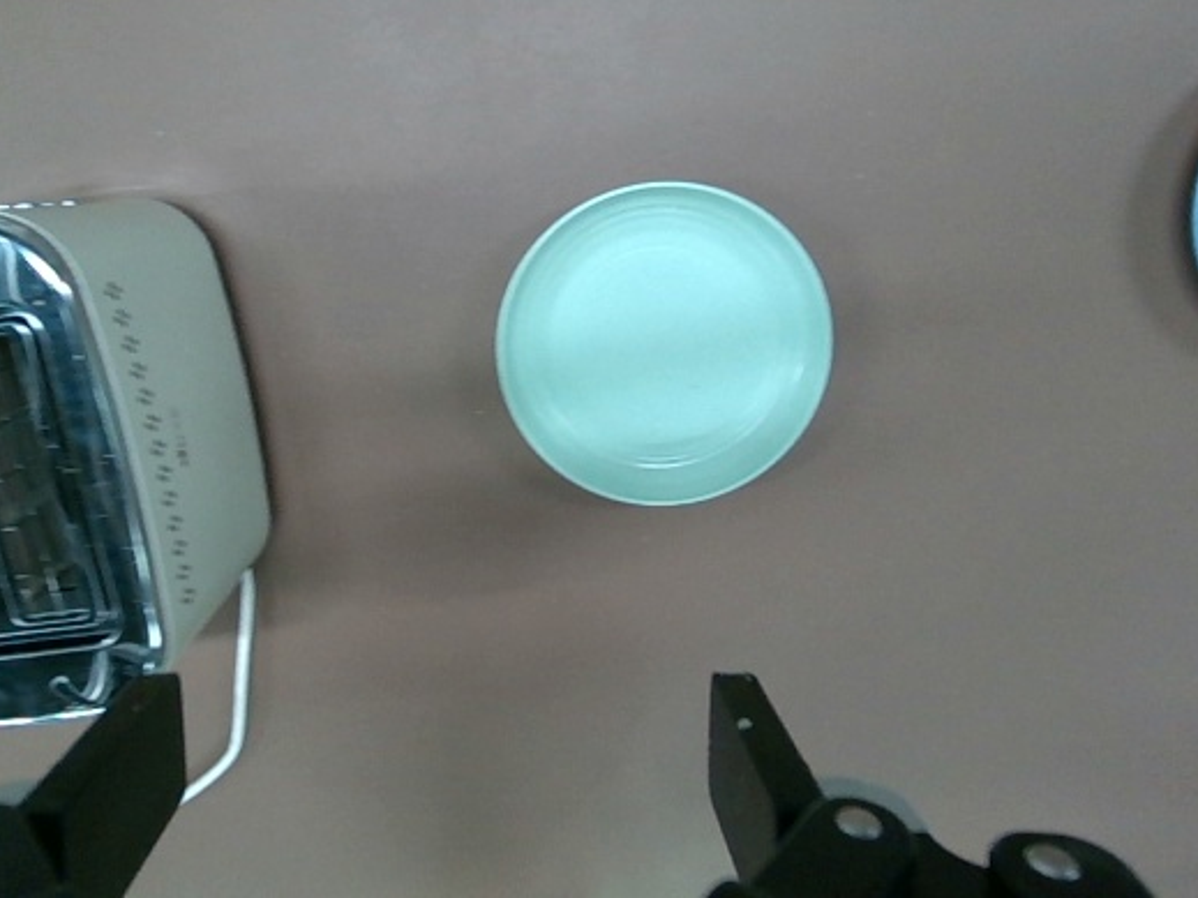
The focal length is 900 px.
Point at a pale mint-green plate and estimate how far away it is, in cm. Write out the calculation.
Pixel: (665, 322)
Edge pixels: (497, 343), (832, 343)
Apparent span = 832 - 497 = 335 px
True span ~ 20.1 cm
Distance = focal length * true span / apparent span = 900 * 20.1 / 335 = 54.0 cm
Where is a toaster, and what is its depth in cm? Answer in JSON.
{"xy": [61, 333], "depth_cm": 39.4}
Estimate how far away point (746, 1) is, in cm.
51.5
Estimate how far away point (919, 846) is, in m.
0.101
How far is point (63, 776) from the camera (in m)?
0.117
